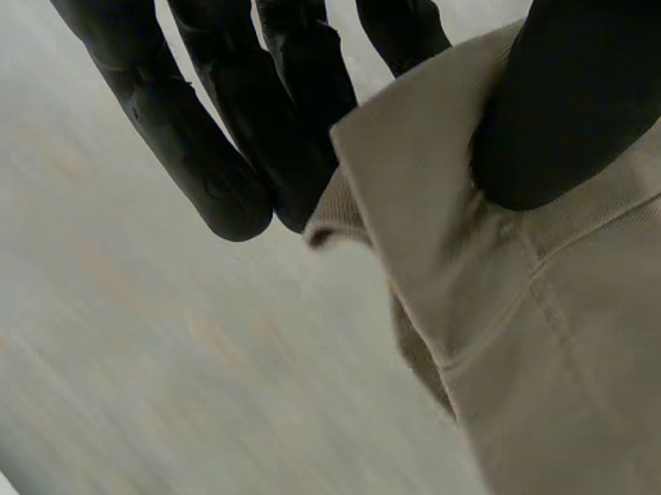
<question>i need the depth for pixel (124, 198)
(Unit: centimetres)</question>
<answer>66.3 centimetres</answer>
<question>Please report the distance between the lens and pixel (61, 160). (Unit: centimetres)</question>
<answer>66.7 centimetres</answer>
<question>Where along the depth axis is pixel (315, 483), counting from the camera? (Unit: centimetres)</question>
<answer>63.8 centimetres</answer>
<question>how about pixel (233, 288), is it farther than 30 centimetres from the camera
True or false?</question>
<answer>true</answer>
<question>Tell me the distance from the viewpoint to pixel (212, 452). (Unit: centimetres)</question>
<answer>64.5 centimetres</answer>
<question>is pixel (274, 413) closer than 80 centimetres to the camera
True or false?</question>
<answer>true</answer>
